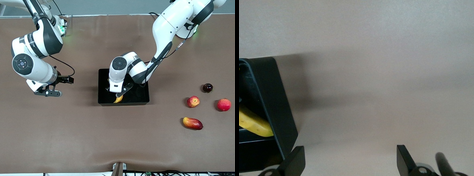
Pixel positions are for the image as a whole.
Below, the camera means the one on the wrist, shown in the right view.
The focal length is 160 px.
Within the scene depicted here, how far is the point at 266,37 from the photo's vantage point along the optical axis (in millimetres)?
353

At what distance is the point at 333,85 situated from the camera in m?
0.39

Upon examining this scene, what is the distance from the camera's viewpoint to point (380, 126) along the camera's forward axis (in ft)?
1.38

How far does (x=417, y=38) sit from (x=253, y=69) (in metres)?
0.33

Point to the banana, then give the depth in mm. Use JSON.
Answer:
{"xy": [251, 125], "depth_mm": 375}

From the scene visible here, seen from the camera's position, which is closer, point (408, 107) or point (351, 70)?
point (351, 70)

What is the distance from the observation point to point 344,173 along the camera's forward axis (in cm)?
47.9

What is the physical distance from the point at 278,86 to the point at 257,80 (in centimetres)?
7.8

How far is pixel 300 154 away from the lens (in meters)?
0.14

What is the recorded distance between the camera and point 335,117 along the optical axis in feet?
1.36

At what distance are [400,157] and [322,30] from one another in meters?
0.30

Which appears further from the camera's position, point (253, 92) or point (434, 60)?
point (253, 92)

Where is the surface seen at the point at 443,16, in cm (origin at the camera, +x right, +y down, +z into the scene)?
(18.7, -15.3, 33.0)

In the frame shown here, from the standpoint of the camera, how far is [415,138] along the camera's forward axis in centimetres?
43.1

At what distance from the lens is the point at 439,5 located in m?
0.32

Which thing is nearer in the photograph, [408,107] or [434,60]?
[434,60]

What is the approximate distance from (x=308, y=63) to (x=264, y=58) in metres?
0.09

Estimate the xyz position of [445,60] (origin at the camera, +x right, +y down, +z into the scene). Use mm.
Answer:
(208, -65, 360)
